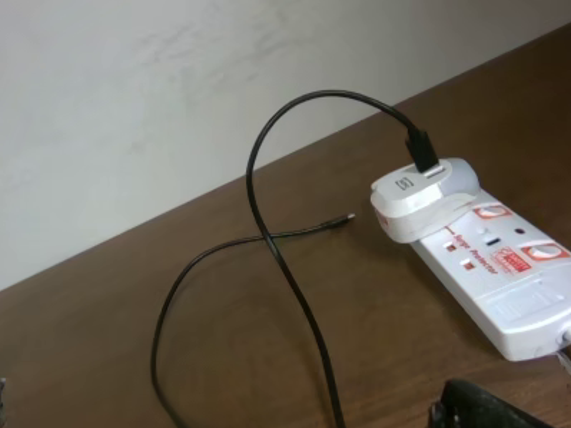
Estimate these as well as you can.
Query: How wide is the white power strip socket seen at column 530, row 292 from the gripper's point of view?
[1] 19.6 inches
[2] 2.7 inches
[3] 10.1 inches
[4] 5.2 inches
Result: 2
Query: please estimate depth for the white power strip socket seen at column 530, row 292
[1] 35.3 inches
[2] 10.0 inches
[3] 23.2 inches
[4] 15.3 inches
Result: 2
